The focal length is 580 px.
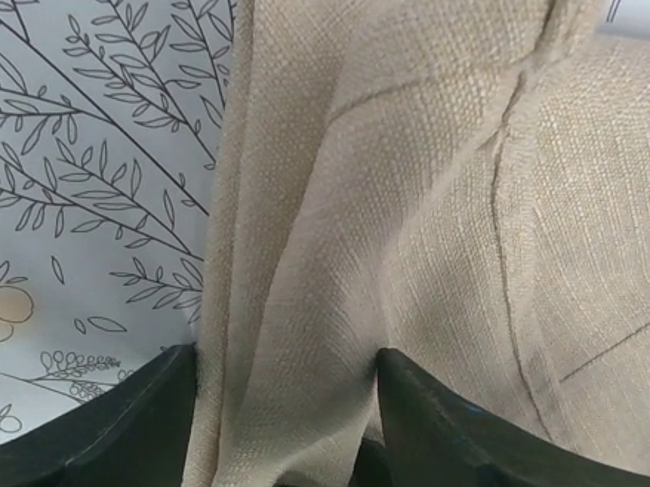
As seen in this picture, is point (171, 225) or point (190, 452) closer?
point (171, 225)

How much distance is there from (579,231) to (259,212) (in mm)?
81

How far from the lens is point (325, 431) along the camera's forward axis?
0.144m

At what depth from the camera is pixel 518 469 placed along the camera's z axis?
0.238ft

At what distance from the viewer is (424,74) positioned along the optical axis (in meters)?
0.102

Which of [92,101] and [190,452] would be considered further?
[190,452]

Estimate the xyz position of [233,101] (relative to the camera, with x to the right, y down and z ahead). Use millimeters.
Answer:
(-18, -28, 117)

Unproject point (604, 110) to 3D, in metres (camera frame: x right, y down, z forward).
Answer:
(0.058, -0.027, 0.126)

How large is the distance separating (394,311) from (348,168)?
0.046 m

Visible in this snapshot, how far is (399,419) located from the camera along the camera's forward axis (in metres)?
0.122

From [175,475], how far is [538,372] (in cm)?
10.7

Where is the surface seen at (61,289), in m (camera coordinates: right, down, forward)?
(-0.061, 0.011, 0.130)

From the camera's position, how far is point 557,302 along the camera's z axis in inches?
6.41

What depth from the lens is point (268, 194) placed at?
123 millimetres

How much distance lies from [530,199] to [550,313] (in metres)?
0.042

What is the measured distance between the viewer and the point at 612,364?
186mm

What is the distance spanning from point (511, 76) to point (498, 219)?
0.133 ft

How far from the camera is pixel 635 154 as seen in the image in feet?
0.441

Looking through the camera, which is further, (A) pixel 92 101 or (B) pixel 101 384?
(B) pixel 101 384

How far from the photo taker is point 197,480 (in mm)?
160
